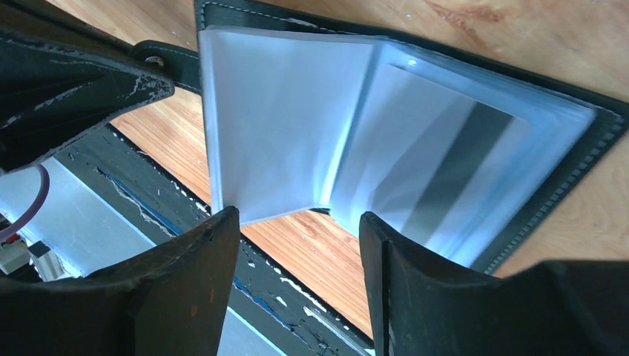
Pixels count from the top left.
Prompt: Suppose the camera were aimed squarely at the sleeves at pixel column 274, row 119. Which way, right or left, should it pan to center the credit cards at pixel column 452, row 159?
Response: Right

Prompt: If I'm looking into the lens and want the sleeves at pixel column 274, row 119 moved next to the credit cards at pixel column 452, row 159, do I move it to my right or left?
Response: Left

